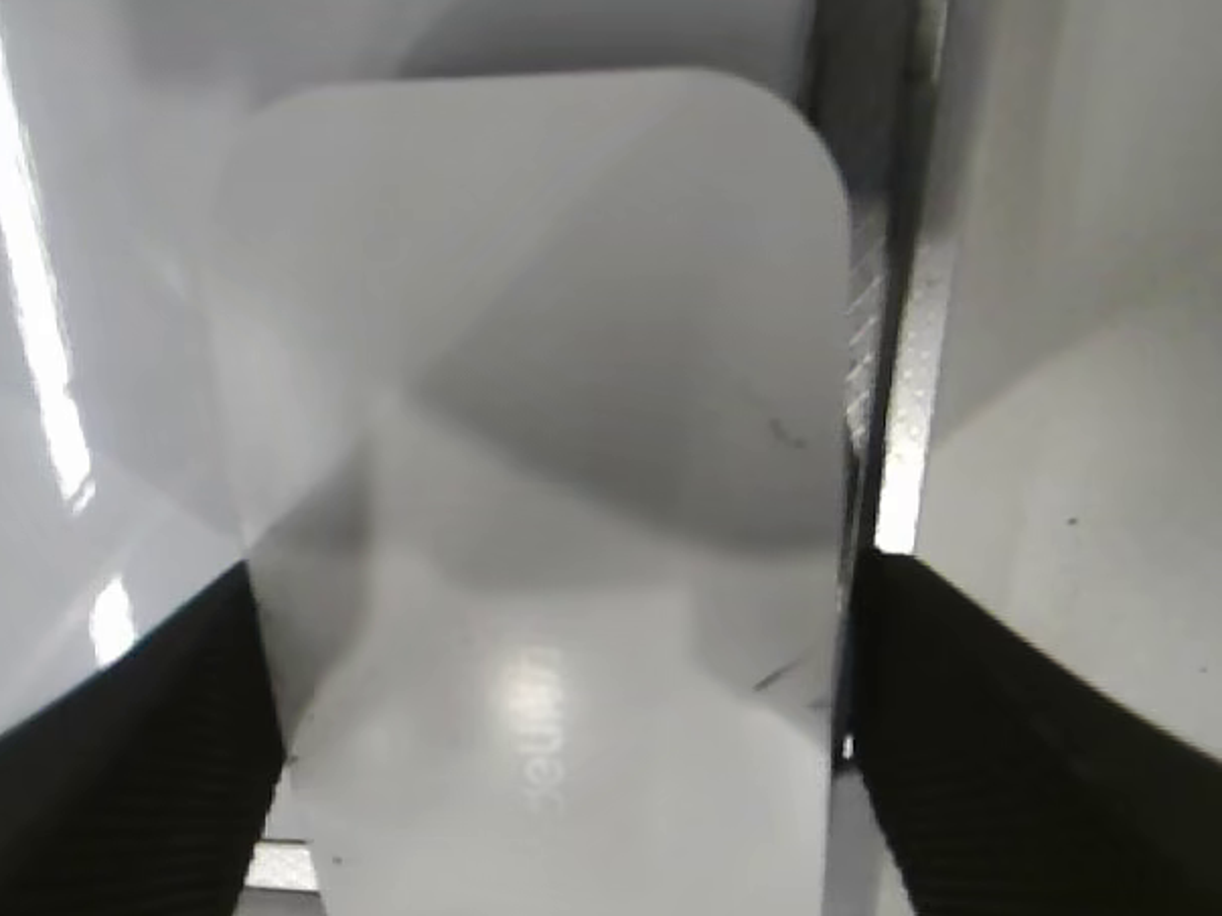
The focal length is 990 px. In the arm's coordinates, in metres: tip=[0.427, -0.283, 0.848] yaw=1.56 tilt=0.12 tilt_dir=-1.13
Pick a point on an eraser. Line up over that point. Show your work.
Eraser: at (536, 511)
Going straight down, the gripper lands at: (568, 619)
Error right in the picture: about -0.002 m
Error up in the picture: about 0.023 m
Picture right, in the arm's axes = (cos(yaw), sin(yaw)) = (cos(1.56), sin(1.56)) = (0.011, 1.000)
Picture up, in the arm's axes = (-sin(yaw), cos(yaw)) = (-1.000, 0.011)
Move = error right * picture right + error up * picture up = -0.002 * (0.011, 1.000) + 0.023 * (-1.000, 0.011) = (-0.023, -0.002) m
Target = tip + move = (0.427, -0.283) + (-0.023, -0.002) = (0.404, -0.285) m
Length of the move = sqrt((-0.023)^2 + (-0.002)^2) = 0.023 m
Already lined up (within 0.02 m)? 0.023 >= 0.02, so no
